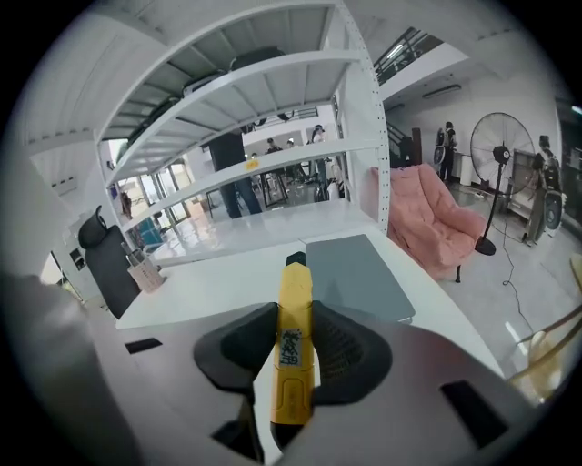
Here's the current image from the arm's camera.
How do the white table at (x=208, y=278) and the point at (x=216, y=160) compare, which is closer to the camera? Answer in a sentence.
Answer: Of the white table at (x=208, y=278) and the point at (x=216, y=160), the shallower in depth is the white table at (x=208, y=278).
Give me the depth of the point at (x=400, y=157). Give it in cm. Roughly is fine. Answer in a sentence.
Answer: Measured from the camera, the point at (x=400, y=157) is 345 centimeters away.
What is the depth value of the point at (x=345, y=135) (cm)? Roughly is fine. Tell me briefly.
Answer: The depth of the point at (x=345, y=135) is 95 centimeters.
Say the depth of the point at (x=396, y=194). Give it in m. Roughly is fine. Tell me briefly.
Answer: The depth of the point at (x=396, y=194) is 0.96 meters.
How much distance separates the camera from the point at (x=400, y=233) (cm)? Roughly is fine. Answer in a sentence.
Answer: The point at (x=400, y=233) has a depth from the camera of 80 centimeters.
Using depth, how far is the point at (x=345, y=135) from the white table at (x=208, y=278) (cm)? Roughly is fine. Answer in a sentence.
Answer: The point at (x=345, y=135) and the white table at (x=208, y=278) sit about 130 centimeters from each other.
